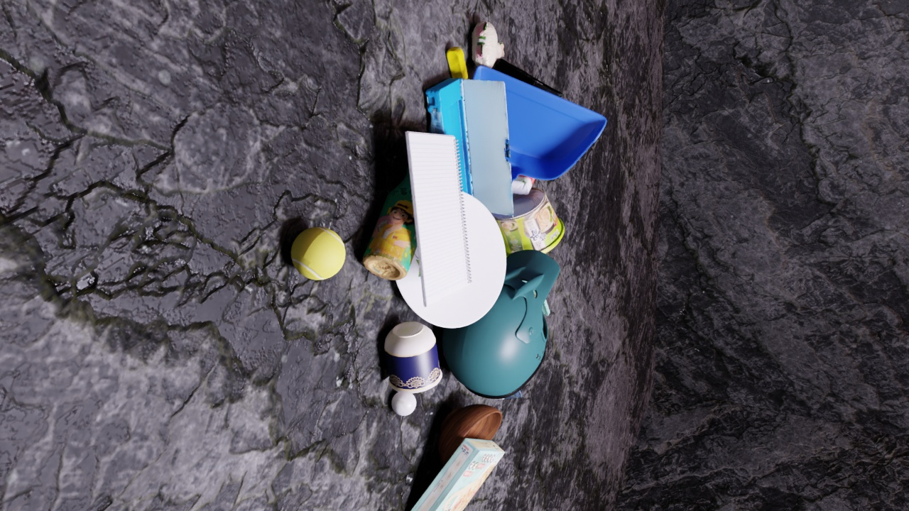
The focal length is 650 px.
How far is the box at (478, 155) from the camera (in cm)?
109.7
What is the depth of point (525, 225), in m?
1.277
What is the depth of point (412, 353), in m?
0.991
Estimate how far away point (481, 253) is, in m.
1.067
